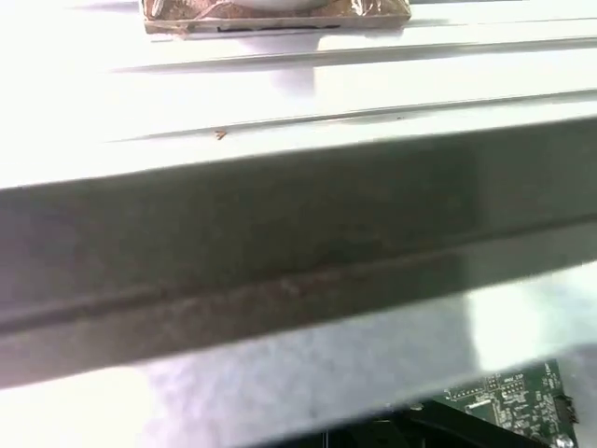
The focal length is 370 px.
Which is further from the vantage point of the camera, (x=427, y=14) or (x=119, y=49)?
(x=427, y=14)

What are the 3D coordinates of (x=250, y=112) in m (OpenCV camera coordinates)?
(-0.026, -0.066, 0.209)

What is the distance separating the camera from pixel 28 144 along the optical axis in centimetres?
18.4

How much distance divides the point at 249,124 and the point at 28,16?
0.125 meters

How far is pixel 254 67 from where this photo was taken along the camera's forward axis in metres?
0.212

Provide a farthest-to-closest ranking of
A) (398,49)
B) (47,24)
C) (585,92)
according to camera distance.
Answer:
(585,92), (398,49), (47,24)

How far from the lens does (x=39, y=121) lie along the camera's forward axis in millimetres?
186

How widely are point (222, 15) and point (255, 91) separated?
46 mm

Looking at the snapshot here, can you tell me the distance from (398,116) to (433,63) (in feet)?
0.145

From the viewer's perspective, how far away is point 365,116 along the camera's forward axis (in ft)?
0.732

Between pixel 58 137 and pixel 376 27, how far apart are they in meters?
0.194

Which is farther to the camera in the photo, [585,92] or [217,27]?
[585,92]

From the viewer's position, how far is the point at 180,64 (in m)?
0.203

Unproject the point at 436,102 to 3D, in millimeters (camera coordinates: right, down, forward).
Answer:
(88, -80, 232)

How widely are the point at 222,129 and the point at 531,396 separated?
0.218 meters

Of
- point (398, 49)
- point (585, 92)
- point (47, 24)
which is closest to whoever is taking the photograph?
point (47, 24)

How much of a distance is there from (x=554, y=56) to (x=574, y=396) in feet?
0.724

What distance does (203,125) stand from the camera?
203 mm

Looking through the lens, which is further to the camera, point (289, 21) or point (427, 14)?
point (427, 14)

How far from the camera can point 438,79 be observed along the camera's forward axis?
23.4 centimetres

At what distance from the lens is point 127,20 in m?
0.201

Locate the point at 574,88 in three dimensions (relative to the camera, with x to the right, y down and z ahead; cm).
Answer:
(19.1, -9.7, 25.2)

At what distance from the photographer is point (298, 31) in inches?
8.69
